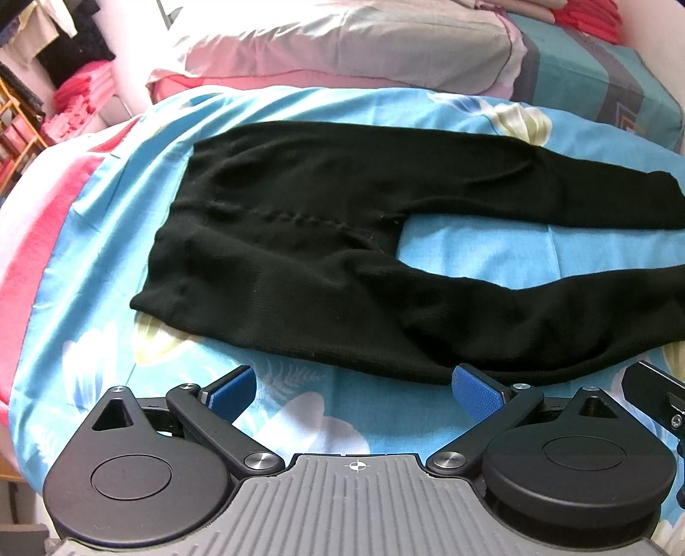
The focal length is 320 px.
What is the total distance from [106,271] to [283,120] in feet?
1.04

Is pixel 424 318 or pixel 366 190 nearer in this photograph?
pixel 424 318

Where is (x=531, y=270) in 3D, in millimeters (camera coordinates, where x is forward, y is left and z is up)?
(303, -188, 22)

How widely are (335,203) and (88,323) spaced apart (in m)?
0.35

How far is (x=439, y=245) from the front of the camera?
0.33m

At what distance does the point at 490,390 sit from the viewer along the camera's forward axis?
105 mm

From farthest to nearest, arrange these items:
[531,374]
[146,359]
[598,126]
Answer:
[598,126]
[146,359]
[531,374]

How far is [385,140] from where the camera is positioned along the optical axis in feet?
1.22

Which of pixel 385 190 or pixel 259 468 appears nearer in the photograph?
pixel 259 468

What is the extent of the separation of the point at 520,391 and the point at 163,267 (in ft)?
1.19

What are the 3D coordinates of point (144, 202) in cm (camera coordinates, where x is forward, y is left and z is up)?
(36.6, 29.8, 12.6)

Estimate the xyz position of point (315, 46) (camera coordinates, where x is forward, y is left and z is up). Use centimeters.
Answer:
(67.5, 10.8, 66.4)

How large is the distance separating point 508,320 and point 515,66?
81.5cm

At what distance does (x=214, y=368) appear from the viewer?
27.8 cm

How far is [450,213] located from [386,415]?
0.23 m

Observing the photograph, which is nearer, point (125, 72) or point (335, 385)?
point (335, 385)

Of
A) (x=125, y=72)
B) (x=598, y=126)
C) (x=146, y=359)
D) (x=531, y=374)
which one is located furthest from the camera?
(x=125, y=72)

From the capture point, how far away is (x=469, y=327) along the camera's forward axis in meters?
0.26

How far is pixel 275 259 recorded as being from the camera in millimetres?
296

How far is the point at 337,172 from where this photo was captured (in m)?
0.36

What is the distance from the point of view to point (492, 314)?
0.26m

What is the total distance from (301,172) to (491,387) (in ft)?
1.09

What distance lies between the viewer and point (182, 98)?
0.45 m
